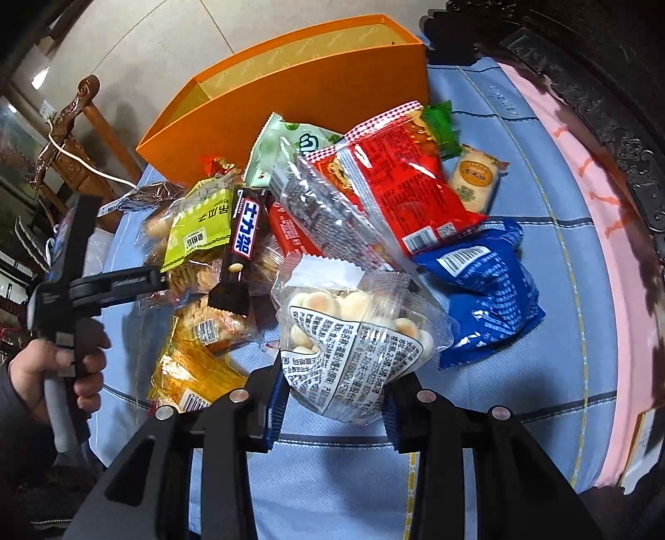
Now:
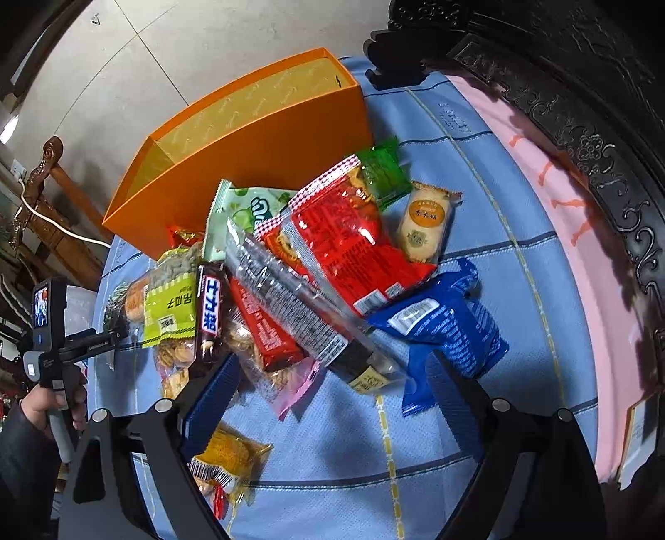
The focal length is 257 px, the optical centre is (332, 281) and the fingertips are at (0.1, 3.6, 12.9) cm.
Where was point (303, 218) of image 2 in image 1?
[361, 147]
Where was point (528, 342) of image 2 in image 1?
[562, 317]
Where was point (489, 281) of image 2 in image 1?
[529, 250]
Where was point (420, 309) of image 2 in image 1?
[470, 252]
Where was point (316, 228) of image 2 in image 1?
[374, 158]
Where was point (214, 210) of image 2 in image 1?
[260, 140]
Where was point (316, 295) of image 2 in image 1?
[366, 222]
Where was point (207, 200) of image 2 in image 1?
[253, 132]
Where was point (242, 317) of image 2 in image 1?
[277, 243]
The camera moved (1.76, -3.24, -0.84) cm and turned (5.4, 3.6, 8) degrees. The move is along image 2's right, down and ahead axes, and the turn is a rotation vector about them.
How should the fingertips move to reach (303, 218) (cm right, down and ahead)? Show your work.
Match in image 1: (361, 147)
Lens distortion: too large to triangulate
Depth ≈ 17.0 cm
Right of the camera ≈ -2.0 cm
Down from the camera ≈ -4.3 cm
From the fingertips = (right, down, depth) - fingertips = (-2.0, -4.3, 17.0) - (0.1, 3.6, 12.9) = (-2.1, -7.9, 4.1) cm
Is that point where the fingertips would close? no
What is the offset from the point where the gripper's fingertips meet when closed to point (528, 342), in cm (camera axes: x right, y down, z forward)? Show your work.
Match in image 1: (562, 317)
Lens distortion: too large to triangulate
Depth ≈ 16.2 cm
Right of the camera ≈ 16.3 cm
Down from the camera ≈ 5.1 cm
From the fingertips = (right, down, depth) - fingertips = (16.3, 5.1, 16.2) - (0.1, 3.6, 12.9) = (16.2, 1.5, 3.3) cm
Is that point where the fingertips would close? no
